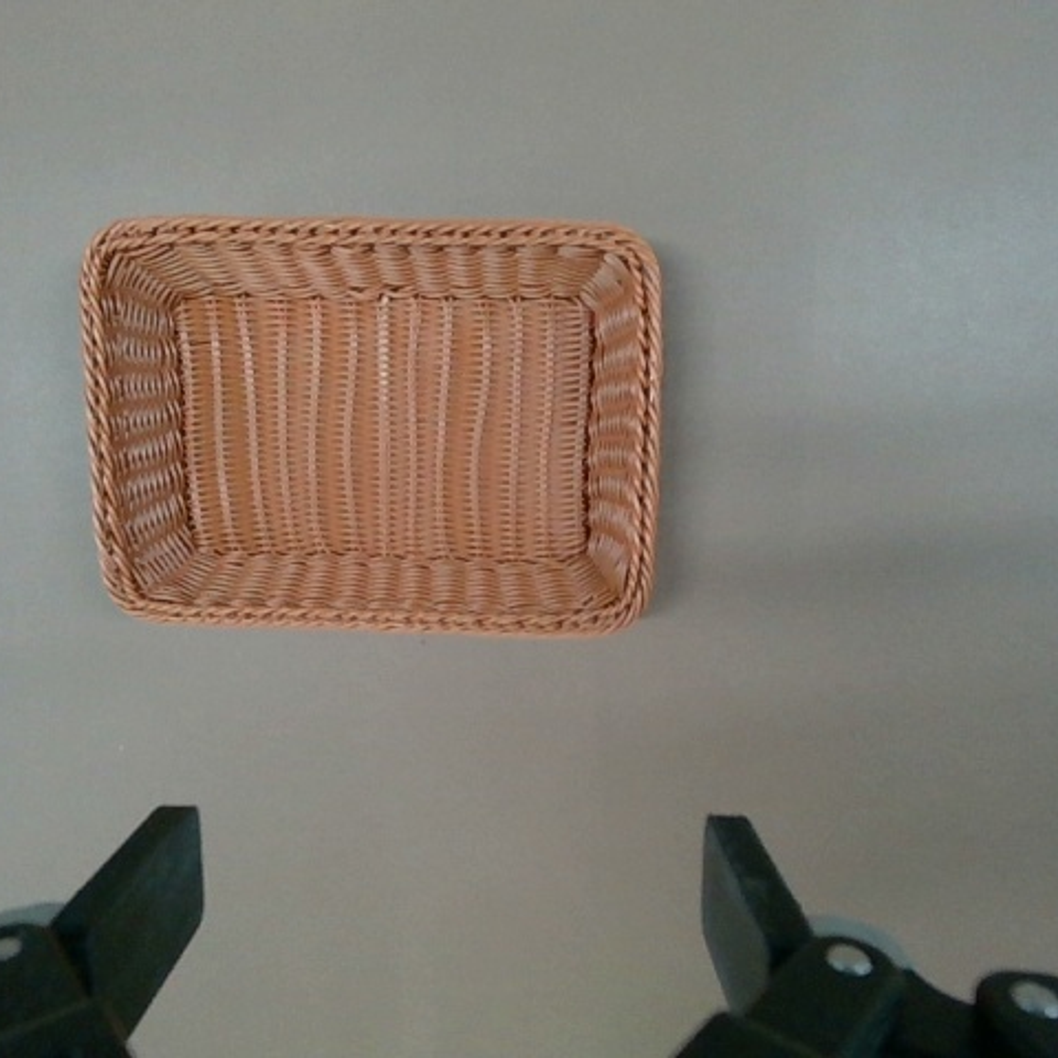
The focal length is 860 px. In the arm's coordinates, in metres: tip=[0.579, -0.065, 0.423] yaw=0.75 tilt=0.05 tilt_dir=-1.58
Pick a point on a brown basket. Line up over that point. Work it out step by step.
Brown basket: at (364, 424)
Going straight down, the gripper lands at: (515, 551)
Offset right in the picture ~ -0.099 m
Offset up in the picture ~ 0.088 m
Picture right, in the arm's axes = (cos(yaw), sin(yaw)) = (cos(0.75), sin(0.75)) = (0.732, 0.682)
Picture up, in the arm's axes = (-sin(yaw), cos(yaw)) = (-0.682, 0.732)
Move = offset right * picture right + offset up * picture up = -0.099 * (0.732, 0.682) + 0.088 * (-0.682, 0.732) = (-0.132, -0.003) m
Target = tip + move = (0.579, -0.065) + (-0.132, -0.003) = (0.447, -0.068) m
Length of the move = sqrt((-0.132)**2 + (-0.003)**2) = 0.132 m
Lined up already (within 0.02 m)? 0.132 >= 0.02, so no
